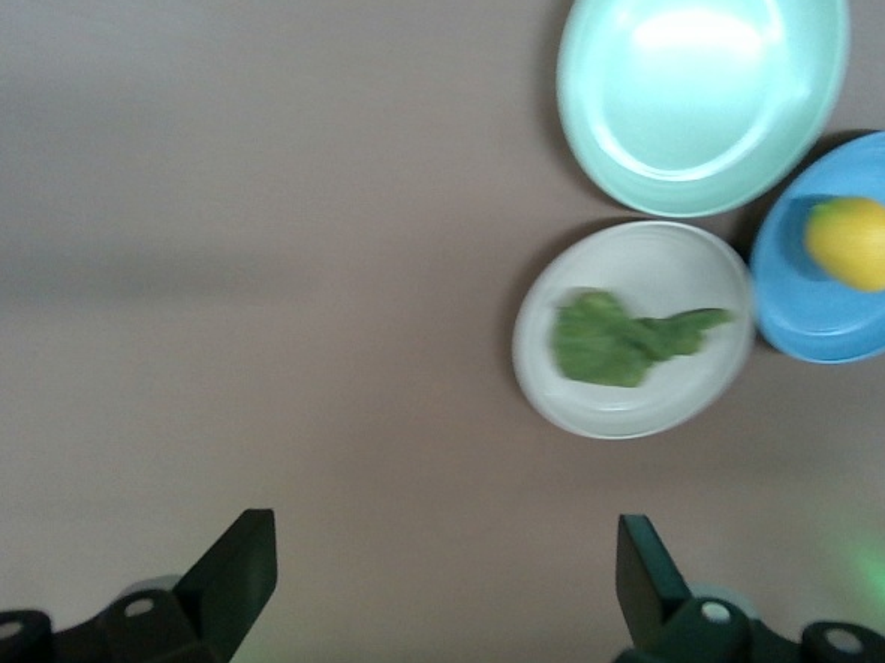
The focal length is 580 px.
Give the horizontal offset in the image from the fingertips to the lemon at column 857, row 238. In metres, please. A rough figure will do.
right: 0.28m

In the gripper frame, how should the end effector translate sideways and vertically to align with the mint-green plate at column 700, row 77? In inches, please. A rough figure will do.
right: 6in; up: 8in

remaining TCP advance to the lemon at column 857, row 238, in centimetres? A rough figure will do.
27cm

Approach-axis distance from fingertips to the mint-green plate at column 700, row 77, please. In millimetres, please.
262mm

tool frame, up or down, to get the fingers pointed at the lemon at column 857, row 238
up

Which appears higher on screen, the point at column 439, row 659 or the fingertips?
the fingertips

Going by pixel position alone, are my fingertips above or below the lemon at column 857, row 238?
below

